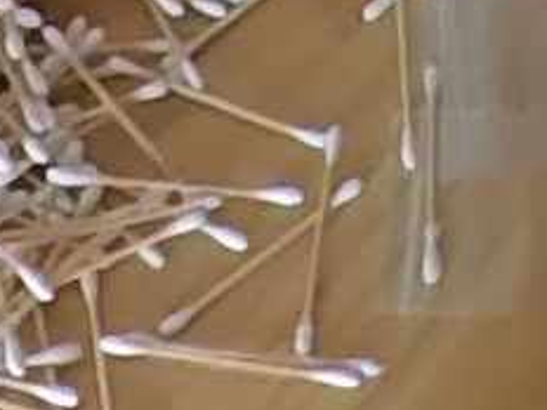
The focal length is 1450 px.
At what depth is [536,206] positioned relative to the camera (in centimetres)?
42.0

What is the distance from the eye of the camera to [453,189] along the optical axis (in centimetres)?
42.5

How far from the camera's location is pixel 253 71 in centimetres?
45.2

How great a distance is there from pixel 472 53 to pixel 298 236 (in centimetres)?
8.3

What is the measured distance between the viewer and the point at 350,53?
454 millimetres

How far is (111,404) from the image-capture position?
0.402 m

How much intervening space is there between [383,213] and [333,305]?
0.032 meters

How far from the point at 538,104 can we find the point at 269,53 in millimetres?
84

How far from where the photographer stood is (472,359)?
0.399 m

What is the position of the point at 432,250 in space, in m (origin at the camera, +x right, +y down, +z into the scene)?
(0.045, 0.013, 0.417)

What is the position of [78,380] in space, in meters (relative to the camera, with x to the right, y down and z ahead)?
(-0.052, 0.048, 0.406)

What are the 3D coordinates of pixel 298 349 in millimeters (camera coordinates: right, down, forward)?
(7, 40, 406)

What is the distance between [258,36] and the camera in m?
0.459

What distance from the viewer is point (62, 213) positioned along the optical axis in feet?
1.419

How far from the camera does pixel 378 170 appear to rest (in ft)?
1.415
